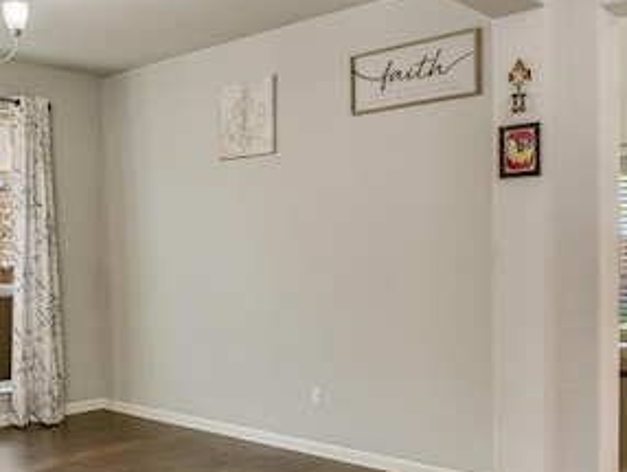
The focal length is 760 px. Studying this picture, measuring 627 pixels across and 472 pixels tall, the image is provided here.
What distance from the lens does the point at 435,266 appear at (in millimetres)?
4372

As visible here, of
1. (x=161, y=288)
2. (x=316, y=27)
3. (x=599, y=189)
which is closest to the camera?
(x=599, y=189)

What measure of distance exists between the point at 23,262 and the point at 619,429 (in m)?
4.13

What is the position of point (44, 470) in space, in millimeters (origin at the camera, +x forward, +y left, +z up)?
(4360, 1616, -1409)

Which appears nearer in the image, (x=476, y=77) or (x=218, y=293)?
(x=476, y=77)

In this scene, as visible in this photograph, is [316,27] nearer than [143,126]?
Yes

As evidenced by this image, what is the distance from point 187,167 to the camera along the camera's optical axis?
18.7 ft

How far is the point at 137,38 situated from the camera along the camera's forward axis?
17.0 ft

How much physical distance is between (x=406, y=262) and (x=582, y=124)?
4.12 ft

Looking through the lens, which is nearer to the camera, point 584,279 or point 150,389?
point 584,279

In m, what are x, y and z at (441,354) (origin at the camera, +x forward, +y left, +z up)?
(4.33, -0.70, -0.67)

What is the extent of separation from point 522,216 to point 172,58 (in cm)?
317

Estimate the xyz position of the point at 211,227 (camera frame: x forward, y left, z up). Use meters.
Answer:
(5.53, 0.76, 0.06)

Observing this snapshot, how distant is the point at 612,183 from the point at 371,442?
2.02 m

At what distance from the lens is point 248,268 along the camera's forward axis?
5.29 m

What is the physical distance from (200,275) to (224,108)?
1.24m

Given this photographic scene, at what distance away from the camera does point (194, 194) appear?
5.65 meters

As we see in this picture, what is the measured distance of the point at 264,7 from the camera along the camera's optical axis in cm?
464

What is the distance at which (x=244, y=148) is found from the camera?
17.4 feet

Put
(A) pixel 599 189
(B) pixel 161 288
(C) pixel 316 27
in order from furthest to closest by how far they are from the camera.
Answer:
1. (B) pixel 161 288
2. (C) pixel 316 27
3. (A) pixel 599 189

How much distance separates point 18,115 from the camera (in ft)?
18.3

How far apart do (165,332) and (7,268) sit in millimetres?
1361

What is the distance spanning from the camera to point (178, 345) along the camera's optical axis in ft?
18.7
